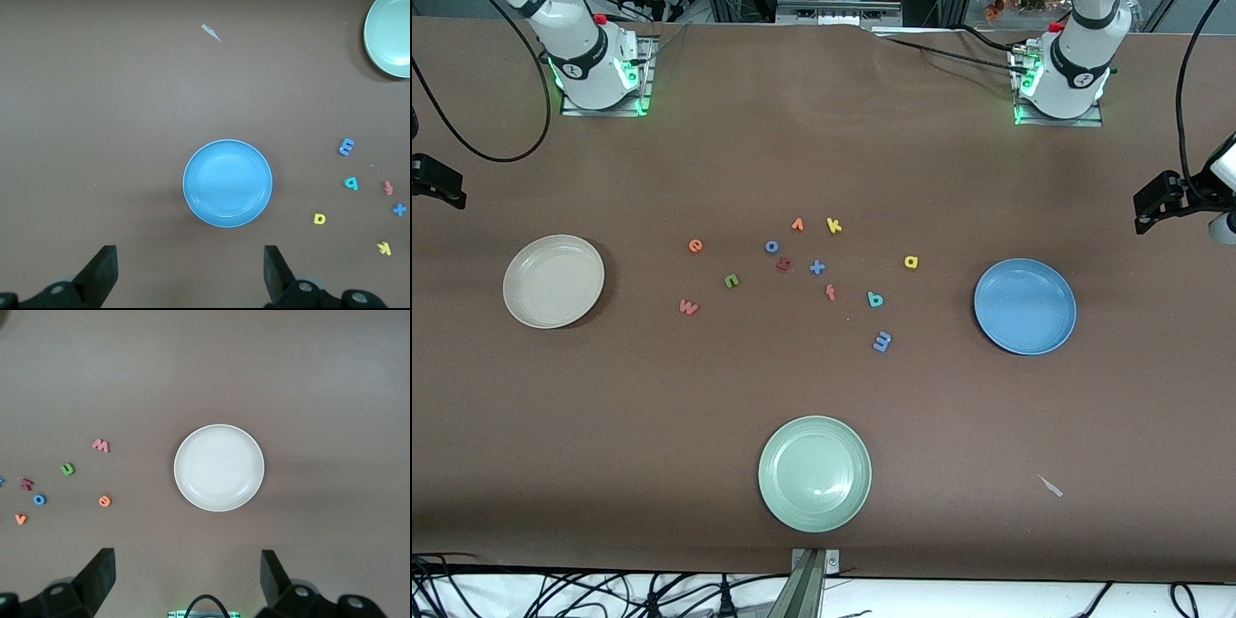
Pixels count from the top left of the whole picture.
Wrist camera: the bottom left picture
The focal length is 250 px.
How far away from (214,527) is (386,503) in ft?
1.358

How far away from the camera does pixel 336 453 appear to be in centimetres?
55.9

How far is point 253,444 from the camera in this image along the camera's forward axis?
53.4 cm

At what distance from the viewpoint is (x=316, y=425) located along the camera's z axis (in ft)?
1.787

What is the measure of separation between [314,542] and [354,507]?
127 millimetres

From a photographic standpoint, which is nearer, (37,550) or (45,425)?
(45,425)

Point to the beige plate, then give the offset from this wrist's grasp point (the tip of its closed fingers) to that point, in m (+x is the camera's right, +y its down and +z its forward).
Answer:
[219,468], offset (0.040, -0.053, 0.400)

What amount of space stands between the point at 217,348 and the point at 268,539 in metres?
0.455

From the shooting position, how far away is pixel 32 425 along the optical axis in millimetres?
545

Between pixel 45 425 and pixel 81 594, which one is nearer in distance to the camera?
pixel 81 594

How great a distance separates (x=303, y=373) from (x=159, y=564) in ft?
1.850

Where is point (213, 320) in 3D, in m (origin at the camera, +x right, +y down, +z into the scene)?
(0.014, -0.289, 0.494)

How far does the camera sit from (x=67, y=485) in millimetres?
580

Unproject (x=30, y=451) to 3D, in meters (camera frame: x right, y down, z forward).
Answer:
(-0.400, -0.029, 0.560)

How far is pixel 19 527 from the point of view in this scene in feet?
1.988

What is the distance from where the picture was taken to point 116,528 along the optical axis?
60.8cm

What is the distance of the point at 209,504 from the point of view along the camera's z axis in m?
0.575

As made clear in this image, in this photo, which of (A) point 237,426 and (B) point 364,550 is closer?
(A) point 237,426
